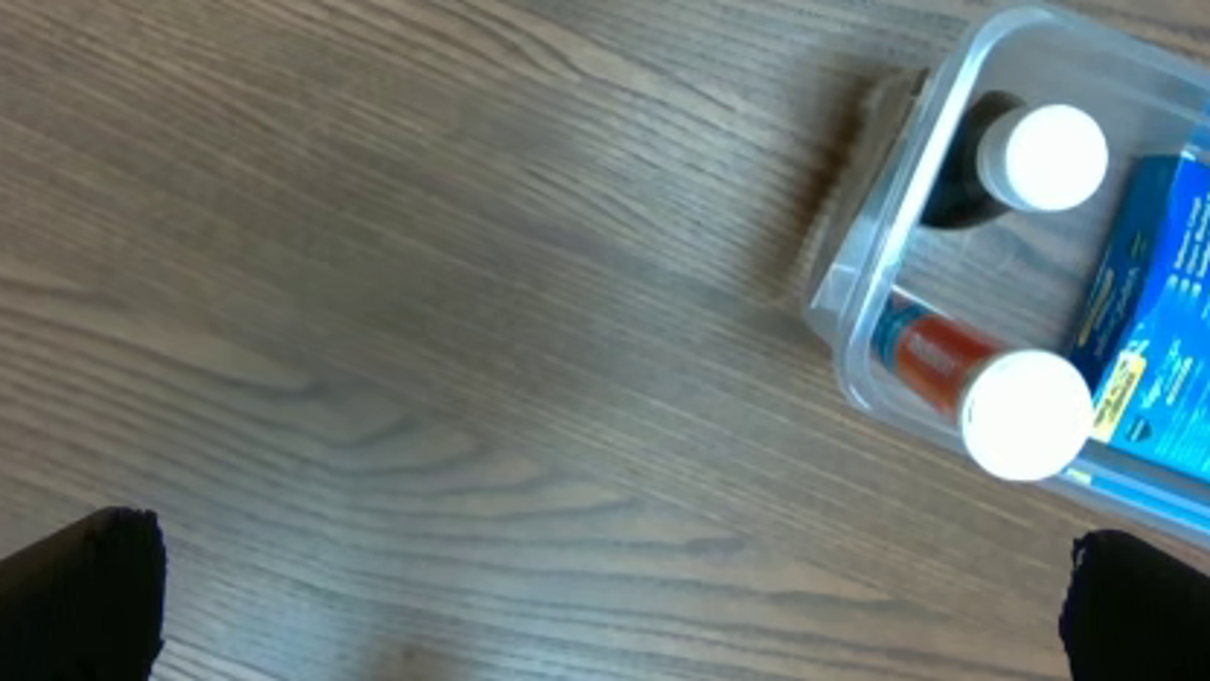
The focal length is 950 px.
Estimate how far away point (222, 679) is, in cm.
37.4
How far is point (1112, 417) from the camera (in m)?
0.351
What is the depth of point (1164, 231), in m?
0.349
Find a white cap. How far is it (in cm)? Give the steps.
Location: (1045, 141)
Opposite edges: (1042, 109), (1042, 210)
Apparent span = 210 - 109 = 101 px
Physical span ~ 2.8 cm
Depth = focal length * physical span / apparent span = 950 * 2.8 / 101 = 26.3 cm
